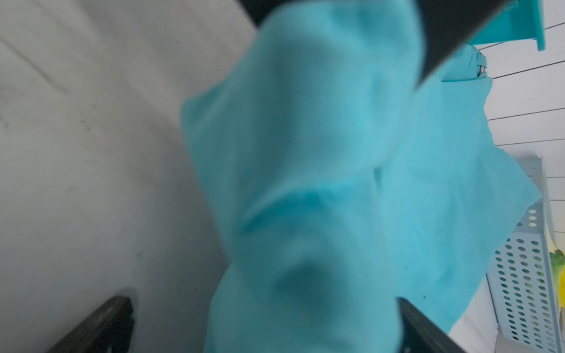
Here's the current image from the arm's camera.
Operator: Please tell me whether the point at (102,244) or the point at (473,316) is farther from the camera.
Robot: Of the point at (102,244) and the point at (473,316), the more remote from the camera is the point at (473,316).
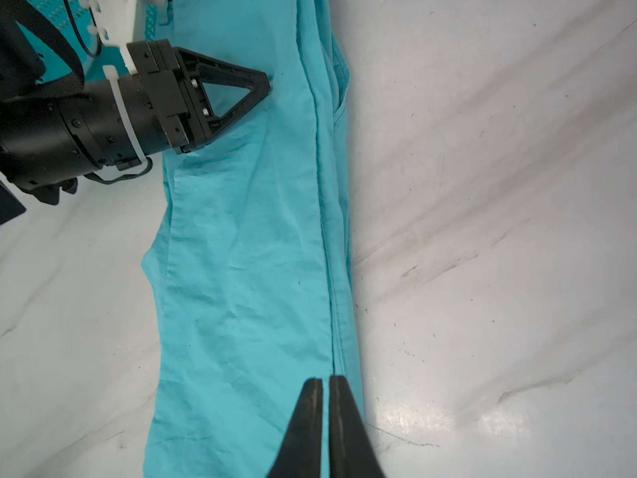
Operator: Please tell me whether the point at (154,430) or the point at (553,350) is farther from the camera.
Robot: Of the point at (154,430) and the point at (553,350), the more remote from the camera is the point at (154,430).
